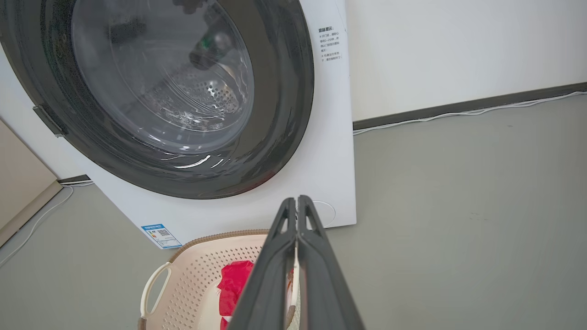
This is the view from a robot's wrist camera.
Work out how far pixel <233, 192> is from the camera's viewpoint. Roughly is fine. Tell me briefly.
It's 507 mm away.
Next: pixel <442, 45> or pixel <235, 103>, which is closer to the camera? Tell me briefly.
Pixel <235, 103>.
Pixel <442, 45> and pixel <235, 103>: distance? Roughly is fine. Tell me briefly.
I'd say 799 mm.
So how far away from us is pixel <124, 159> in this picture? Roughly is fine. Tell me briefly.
About 486 mm.
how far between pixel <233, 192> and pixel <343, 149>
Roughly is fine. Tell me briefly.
About 260 mm apart.
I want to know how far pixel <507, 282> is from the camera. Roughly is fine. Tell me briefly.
I'd say 434 mm.
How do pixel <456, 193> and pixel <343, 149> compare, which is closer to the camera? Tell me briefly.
That would be pixel <343, 149>.
